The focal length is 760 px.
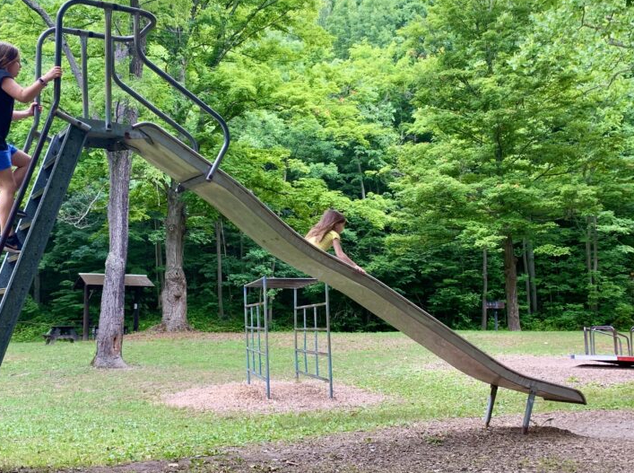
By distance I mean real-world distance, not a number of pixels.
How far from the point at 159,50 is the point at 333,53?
1969 cm

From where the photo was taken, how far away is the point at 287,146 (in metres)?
32.8

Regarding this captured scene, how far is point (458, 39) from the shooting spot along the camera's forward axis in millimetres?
26658

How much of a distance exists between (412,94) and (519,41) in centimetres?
1001

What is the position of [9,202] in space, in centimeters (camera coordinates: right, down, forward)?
(-212, -23, 515)

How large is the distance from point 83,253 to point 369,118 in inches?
533

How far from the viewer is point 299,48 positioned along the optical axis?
2706 centimetres

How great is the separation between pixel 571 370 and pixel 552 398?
22.9 ft

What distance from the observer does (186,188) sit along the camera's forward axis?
18.5 feet

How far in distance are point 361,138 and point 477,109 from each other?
17.0ft

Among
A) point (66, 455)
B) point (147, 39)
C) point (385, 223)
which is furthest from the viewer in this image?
point (385, 223)

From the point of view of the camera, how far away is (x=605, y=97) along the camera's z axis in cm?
2257

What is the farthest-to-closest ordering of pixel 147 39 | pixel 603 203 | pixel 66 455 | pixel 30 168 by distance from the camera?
pixel 603 203 → pixel 147 39 → pixel 66 455 → pixel 30 168

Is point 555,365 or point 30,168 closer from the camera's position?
point 30,168

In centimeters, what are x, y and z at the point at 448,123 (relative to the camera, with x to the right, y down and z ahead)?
(466, -401, 2690)

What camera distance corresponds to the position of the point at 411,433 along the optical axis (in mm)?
7678

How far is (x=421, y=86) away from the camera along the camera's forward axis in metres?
27.4

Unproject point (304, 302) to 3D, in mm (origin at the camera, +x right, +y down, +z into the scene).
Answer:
(-574, 2969, 34281)

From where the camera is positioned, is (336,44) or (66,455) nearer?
(66,455)

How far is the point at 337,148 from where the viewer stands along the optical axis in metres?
34.8

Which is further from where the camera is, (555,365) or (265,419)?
(555,365)

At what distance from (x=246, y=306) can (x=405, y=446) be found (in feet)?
21.6

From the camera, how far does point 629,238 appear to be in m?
32.9
